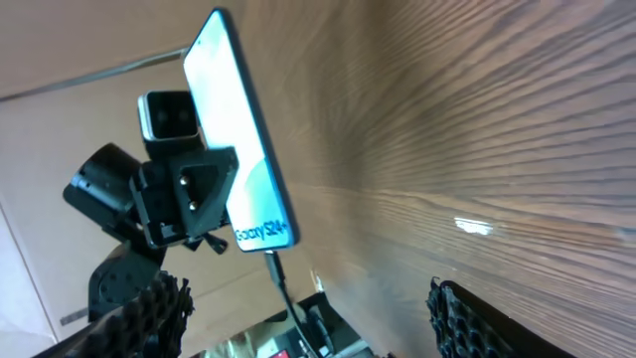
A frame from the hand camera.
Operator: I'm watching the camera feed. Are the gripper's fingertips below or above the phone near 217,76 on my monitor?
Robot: In the camera image, the gripper's fingertips are below the phone near 217,76.
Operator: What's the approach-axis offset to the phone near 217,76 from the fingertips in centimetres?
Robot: It's 16.0 cm.
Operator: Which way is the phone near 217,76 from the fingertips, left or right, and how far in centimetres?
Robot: It's 6.9 cm to the left.
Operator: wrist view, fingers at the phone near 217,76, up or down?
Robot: Nudge it up.
